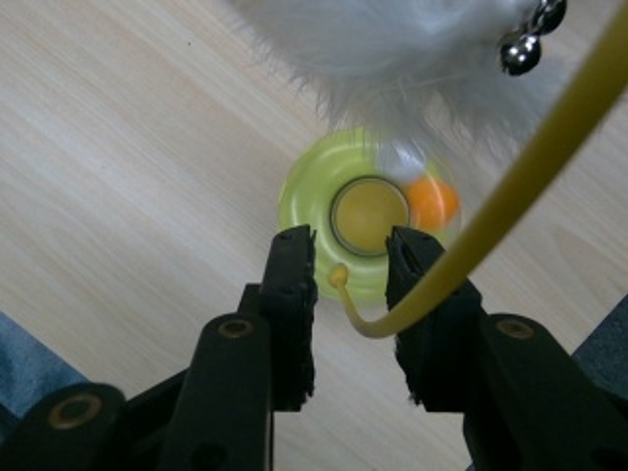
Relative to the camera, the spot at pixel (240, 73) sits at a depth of 25 cm.
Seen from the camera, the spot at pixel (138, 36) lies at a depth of 25 cm.
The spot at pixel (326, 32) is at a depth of 24 cm.
